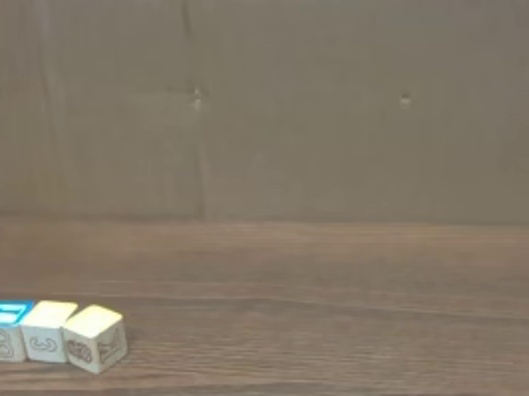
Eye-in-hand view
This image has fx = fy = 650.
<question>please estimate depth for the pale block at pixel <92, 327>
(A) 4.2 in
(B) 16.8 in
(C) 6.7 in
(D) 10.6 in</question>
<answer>(B) 16.8 in</answer>
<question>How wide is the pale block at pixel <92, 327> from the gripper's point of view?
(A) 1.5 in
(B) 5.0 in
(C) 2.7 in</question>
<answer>(A) 1.5 in</answer>
